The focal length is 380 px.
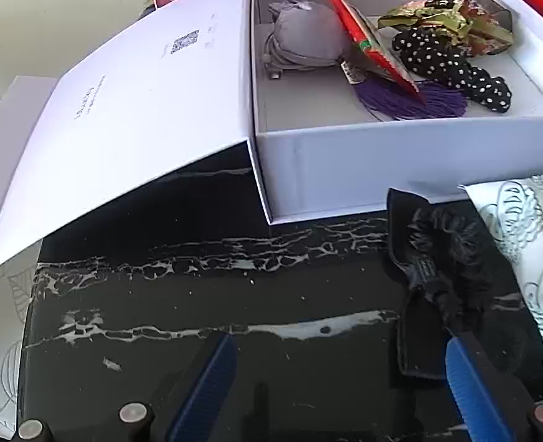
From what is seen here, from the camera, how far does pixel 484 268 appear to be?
16.0 centimetres

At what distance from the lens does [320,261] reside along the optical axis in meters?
0.183

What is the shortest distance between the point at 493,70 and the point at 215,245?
0.257 meters

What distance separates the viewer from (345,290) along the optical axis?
0.569 feet

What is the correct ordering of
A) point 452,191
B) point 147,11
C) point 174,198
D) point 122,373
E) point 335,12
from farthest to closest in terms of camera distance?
point 147,11 > point 335,12 > point 174,198 > point 452,191 > point 122,373

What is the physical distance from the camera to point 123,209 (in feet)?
0.710

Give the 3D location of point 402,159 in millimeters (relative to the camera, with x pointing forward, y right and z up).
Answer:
(166, 59, 28)

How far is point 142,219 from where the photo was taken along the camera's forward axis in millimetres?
210

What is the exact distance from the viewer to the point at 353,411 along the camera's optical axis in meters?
0.141

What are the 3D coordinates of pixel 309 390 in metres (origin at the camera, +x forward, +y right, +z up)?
(0.149, 0.014, -0.071)

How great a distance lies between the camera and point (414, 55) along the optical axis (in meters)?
0.247

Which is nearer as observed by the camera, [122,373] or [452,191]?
[122,373]

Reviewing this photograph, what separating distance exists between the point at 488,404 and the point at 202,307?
13.4 cm

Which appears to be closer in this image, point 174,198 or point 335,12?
point 174,198

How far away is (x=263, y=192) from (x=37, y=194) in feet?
0.518

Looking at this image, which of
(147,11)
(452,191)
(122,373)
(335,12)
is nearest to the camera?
(122,373)

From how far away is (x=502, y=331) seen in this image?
150 mm

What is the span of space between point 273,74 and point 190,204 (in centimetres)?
12.0

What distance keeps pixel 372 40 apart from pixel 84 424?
264 millimetres

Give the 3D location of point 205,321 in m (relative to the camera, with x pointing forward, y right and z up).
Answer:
(0.172, -0.032, -0.046)

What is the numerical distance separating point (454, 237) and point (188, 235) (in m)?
0.135

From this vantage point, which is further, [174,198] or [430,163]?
[174,198]

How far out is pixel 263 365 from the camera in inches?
6.22
